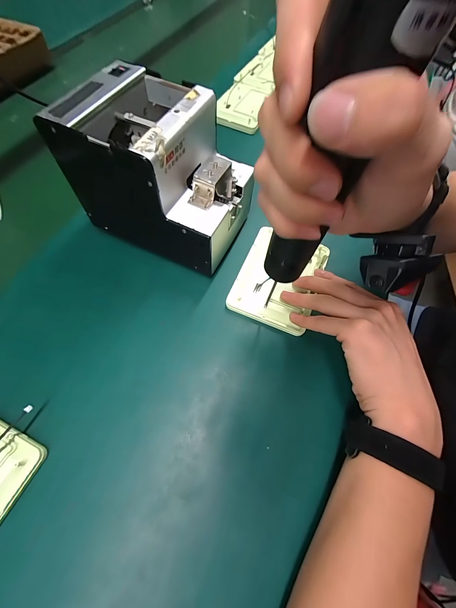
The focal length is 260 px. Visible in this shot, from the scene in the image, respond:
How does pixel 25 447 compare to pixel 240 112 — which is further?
pixel 240 112

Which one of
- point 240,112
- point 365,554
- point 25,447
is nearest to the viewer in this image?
point 365,554

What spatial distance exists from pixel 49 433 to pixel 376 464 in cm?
28.9

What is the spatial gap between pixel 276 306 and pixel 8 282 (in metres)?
0.336

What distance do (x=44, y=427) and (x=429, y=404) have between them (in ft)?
1.135

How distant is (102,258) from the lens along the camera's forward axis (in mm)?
346

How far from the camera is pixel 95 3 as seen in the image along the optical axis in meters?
0.820

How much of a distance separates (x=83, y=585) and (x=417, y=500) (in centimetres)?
26.0

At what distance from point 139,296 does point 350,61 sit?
0.296m

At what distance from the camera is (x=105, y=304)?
12.94 inches

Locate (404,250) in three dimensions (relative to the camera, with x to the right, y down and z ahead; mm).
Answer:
(132, -40, 191)

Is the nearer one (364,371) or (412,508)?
(412,508)

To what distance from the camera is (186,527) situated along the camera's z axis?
0.719ft

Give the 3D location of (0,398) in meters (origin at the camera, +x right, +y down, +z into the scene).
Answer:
(-0.234, 0.097, 0.263)

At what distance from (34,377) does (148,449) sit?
0.153m

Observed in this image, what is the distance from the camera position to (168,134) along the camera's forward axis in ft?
0.747

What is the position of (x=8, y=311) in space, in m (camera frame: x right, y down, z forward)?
(-0.267, 0.009, 0.311)

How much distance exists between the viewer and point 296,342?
0.297 m

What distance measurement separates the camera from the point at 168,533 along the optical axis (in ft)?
0.709

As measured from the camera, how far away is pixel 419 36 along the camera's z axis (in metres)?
0.081

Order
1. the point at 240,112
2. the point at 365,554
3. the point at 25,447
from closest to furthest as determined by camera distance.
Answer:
the point at 365,554, the point at 25,447, the point at 240,112

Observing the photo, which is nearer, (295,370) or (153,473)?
(153,473)

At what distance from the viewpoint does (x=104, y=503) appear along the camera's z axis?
8.88 inches
